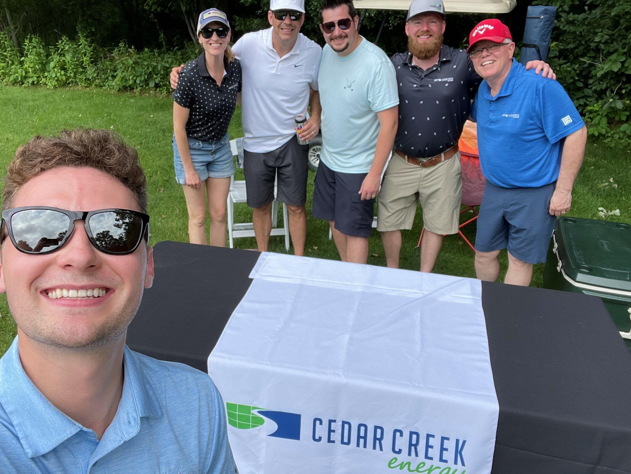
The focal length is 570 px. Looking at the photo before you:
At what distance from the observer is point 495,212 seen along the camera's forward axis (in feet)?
12.3

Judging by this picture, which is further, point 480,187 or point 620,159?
point 620,159

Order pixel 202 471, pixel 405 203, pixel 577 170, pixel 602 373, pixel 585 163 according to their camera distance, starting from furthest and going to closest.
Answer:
pixel 585 163, pixel 405 203, pixel 577 170, pixel 602 373, pixel 202 471

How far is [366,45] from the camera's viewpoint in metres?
3.72

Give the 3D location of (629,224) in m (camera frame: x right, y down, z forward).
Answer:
(2.90, -0.12, 5.41)

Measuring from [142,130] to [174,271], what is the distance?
21.4 ft

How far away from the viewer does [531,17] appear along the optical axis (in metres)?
6.50

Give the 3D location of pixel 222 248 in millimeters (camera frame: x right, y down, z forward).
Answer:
(-481, 57, 2927)

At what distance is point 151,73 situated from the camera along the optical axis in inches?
458

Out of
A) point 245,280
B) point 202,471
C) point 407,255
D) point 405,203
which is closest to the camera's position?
point 202,471

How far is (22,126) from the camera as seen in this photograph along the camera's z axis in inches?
346

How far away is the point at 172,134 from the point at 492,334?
7.18 meters

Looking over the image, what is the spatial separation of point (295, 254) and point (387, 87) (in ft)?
5.33

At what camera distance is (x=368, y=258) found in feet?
17.1

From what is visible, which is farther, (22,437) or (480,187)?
(480,187)

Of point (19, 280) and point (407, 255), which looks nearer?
point (19, 280)

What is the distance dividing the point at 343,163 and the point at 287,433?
2.30 metres

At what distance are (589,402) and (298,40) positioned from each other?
9.84ft

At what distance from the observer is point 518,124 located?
341cm

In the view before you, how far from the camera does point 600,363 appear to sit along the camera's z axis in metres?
2.14

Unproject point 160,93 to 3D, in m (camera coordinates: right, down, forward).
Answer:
(-3.10, -2.88, 11.31)

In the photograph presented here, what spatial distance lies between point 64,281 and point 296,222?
351cm

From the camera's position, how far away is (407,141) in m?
3.86
